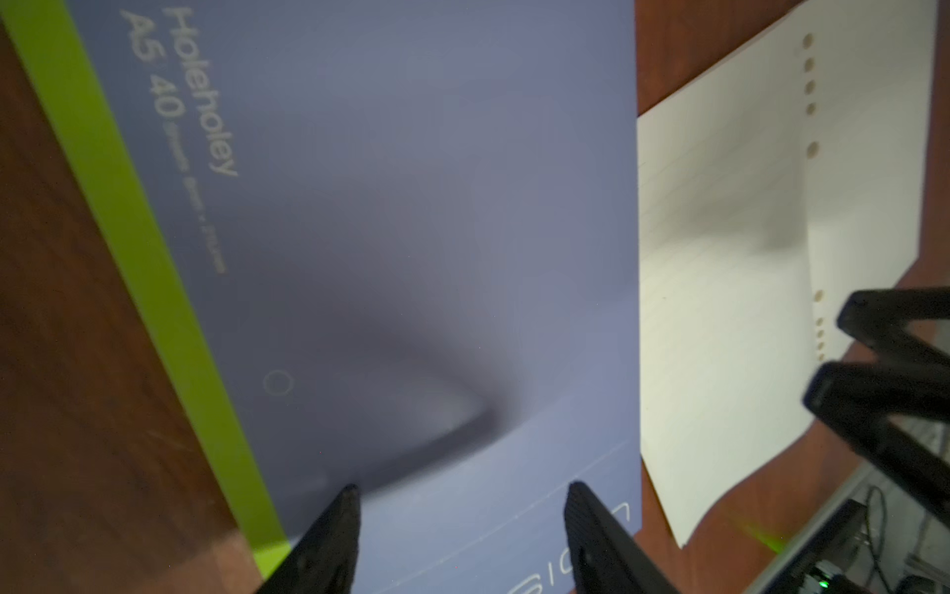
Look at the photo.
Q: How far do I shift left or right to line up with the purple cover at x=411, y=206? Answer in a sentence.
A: Centering the tool tip on the purple cover at x=411, y=206 calls for a sideways translation of 0.016 metres left.
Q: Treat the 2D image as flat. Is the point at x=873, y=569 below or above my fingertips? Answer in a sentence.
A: The point at x=873, y=569 appears below the fingertips in the 2D image.
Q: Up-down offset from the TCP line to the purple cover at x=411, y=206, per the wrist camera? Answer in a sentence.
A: In gripper coordinates, the vertical delta from the gripper's pointing axis to the purple cover at x=411, y=206 is 0.068 metres up.
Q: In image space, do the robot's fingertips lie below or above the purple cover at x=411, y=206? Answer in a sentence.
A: In the camera image, the robot's fingertips are below the purple cover at x=411, y=206.
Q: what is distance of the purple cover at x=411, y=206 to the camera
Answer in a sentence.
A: The camera is separated from the purple cover at x=411, y=206 by 0.095 metres.
